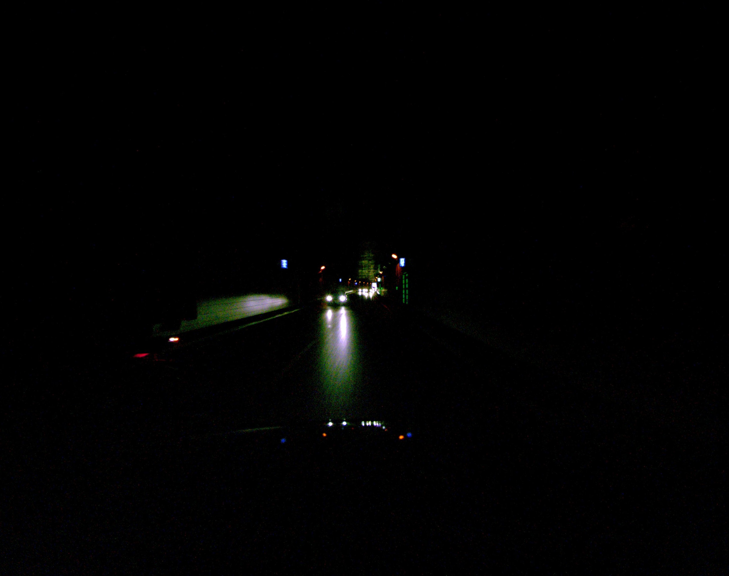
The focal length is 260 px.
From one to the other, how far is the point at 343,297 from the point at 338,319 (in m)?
10.8

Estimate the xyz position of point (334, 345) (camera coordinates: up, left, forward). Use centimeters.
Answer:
(-161, 92, 754)

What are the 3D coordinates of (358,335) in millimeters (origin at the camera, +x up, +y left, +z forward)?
(-1576, 268, 9033)

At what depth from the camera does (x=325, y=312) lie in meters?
18.0

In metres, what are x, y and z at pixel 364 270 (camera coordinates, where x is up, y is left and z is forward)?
(3.55, 0.29, 45.47)

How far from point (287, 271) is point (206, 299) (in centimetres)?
990

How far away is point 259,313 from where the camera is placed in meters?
14.4

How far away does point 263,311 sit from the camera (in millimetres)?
15051

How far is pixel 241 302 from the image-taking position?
489 inches

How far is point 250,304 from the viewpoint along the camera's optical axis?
13366 mm

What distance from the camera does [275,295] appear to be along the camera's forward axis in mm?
16977

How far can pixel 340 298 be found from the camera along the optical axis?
2406 cm

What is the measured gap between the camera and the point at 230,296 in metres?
11.4

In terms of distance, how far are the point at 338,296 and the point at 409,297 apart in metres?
8.92

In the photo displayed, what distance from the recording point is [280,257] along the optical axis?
17.8 m
